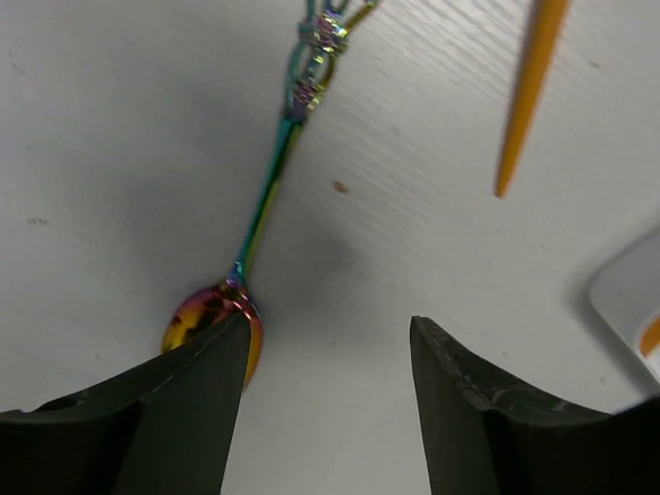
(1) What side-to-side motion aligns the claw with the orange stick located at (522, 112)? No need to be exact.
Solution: 3 inches to the right.
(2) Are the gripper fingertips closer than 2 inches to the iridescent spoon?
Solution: Nope.
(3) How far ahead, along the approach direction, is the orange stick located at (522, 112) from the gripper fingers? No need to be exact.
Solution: ~3 inches.
